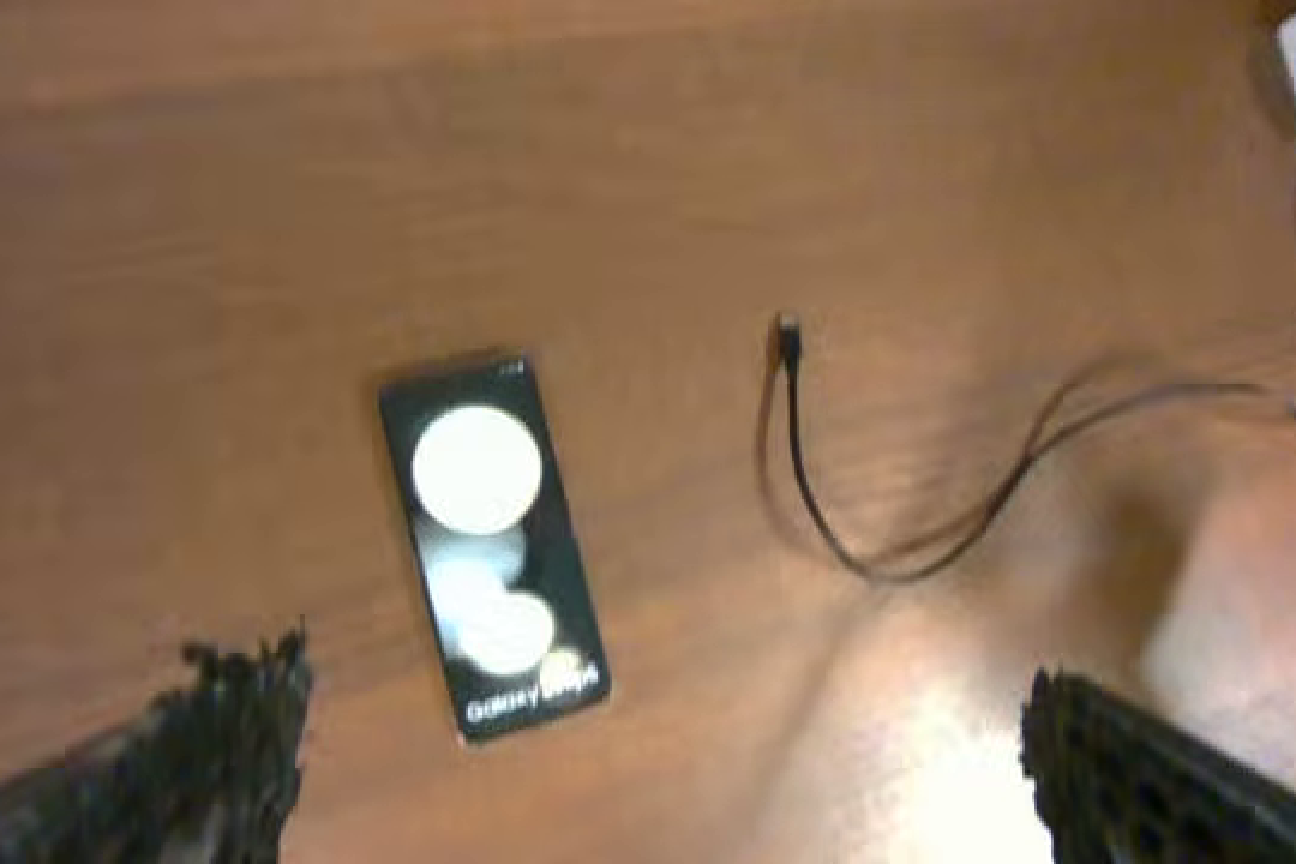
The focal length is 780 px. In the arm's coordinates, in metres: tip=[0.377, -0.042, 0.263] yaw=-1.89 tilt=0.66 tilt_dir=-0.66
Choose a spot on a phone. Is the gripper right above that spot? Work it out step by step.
Phone: at (495, 548)
Going straight down, the gripper lands at: (529, 597)
Offset right in the picture ≈ -0.016 m
Offset up in the picture ≈ 0.022 m
Picture right, in the arm's axes = (cos(yaw), sin(yaw)) = (cos(-1.89), sin(-1.89)) = (-0.314, -0.949)
Picture up, in the arm's axes = (-sin(yaw), cos(yaw)) = (0.949, -0.314)
Move = offset right × picture right + offset up × picture up = -0.016 × (-0.314, -0.949) + 0.022 × (0.949, -0.314) = (0.026, 0.008) m
New position = tip + move = (0.377, -0.042) + (0.026, 0.008) = (0.403, -0.034) m
Distance to move = √(0.026² + 0.008²) = 0.027 m
Lined up (within 0.02 m)? 0.027 ≥ 0.02, so no
